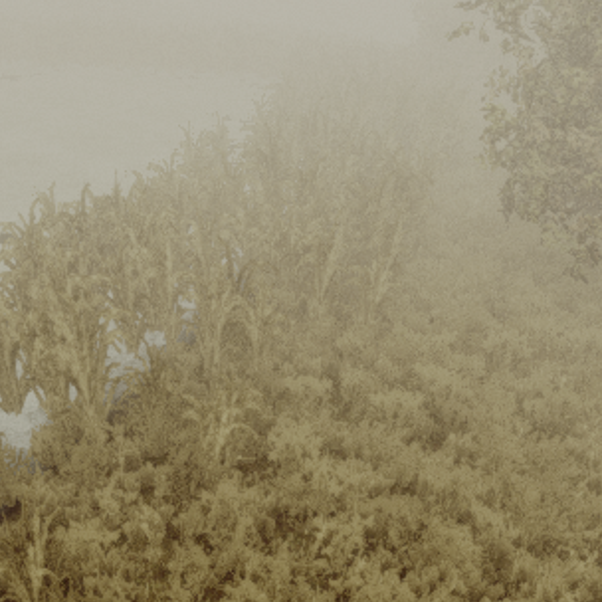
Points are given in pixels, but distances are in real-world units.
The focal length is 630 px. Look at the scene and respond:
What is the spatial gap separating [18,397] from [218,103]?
21998 mm

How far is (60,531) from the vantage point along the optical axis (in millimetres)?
5152

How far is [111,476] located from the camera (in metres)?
5.92

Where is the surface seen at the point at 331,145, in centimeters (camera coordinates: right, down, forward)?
(61, -347, 1581)

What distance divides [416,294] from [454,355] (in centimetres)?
228

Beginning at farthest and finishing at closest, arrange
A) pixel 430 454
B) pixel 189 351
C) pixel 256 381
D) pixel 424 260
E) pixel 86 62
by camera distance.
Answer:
pixel 86 62 → pixel 424 260 → pixel 189 351 → pixel 256 381 → pixel 430 454

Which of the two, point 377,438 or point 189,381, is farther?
point 189,381

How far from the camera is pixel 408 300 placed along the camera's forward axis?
34.2ft

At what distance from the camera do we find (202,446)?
6174mm

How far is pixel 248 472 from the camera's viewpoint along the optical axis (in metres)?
6.79

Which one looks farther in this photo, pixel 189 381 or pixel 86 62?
pixel 86 62

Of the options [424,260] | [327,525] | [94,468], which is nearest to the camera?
[327,525]

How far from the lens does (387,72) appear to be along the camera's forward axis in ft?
91.5

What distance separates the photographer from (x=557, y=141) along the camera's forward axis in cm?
1086

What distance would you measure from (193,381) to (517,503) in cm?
400

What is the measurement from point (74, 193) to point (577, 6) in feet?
38.5

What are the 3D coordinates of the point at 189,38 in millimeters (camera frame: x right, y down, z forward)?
(-5566, -12168, 32303)

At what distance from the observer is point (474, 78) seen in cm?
2947

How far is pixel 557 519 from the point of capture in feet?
20.6

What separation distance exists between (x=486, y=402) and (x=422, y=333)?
6.26 feet

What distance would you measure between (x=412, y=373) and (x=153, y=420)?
12.4 ft

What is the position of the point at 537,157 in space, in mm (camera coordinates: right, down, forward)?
(3593, -2100, 10873)
